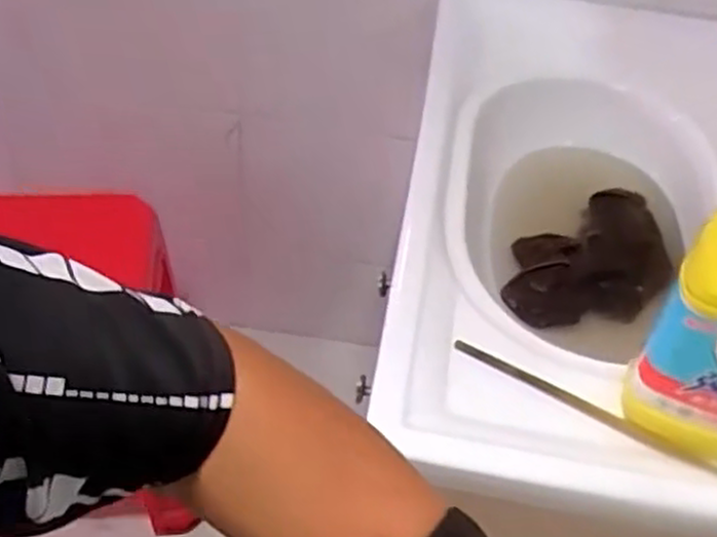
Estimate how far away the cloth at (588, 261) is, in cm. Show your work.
Endpoints: (514, 258), (669, 258)
Physical span: about 18.7 cm
Span in pixels = 669 - 514 = 155 px
Focal length: about 800 px
Distance from the camera = focal length * physical span / span in pixels = 800 * 18.7 / 155 = 96.5 cm
